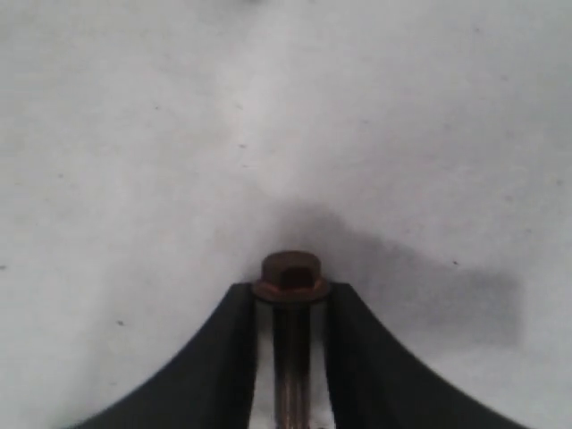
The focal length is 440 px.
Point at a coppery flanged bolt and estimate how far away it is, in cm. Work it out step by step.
Pixel: (290, 285)
Edge pixels: (284, 252), (309, 392)
Span in the image = sqrt((309 - 284)^2 + (392 - 252)^2) = 142 px
Physical span ≈ 3.7 cm
Distance from the camera = focal length * physical span / span in the image = 440 * 3.7 / 142 = 11.5 cm
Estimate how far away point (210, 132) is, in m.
0.127
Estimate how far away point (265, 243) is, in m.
0.129
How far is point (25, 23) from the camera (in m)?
0.127
